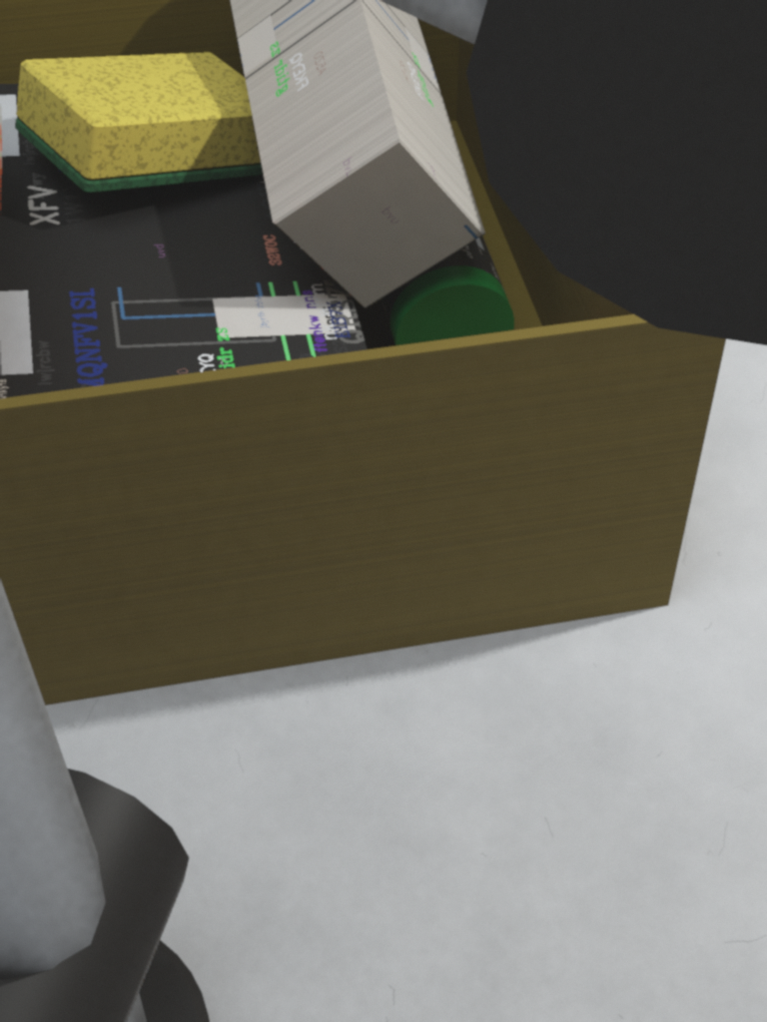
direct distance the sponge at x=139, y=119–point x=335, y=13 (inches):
4.2
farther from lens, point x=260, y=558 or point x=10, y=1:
point x=10, y=1
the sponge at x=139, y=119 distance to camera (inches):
28.1
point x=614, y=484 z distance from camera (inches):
23.9
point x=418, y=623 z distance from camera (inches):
25.5
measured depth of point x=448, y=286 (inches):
28.6
